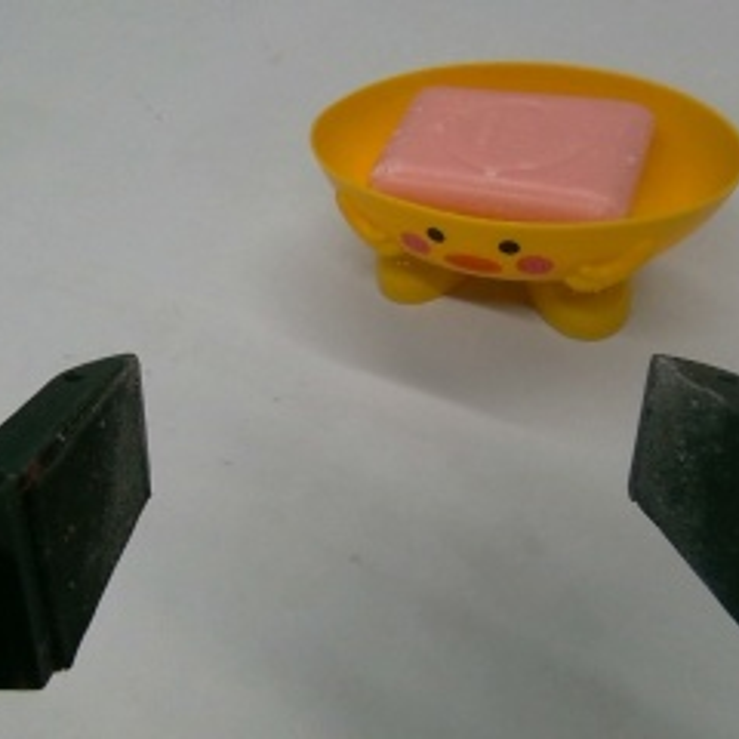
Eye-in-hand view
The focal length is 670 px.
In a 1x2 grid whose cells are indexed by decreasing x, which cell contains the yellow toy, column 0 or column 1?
Column 0

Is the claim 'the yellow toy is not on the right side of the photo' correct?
No

